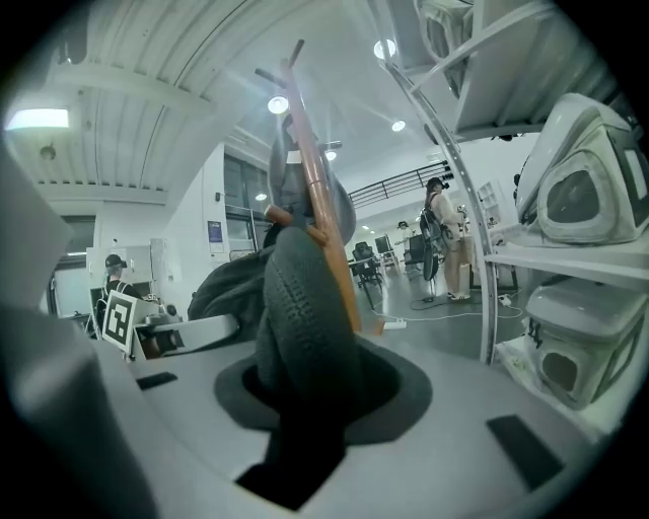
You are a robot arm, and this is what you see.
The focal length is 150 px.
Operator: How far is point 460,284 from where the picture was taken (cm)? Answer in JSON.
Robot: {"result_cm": 141.3}
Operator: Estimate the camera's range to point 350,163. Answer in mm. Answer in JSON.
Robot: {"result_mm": 5263}
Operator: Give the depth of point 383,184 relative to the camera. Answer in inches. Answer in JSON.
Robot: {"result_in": 203.2}
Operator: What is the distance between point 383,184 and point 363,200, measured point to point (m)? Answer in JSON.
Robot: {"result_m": 0.953}
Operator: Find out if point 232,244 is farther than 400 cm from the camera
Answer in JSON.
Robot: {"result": false}
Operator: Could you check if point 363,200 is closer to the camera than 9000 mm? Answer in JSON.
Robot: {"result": true}
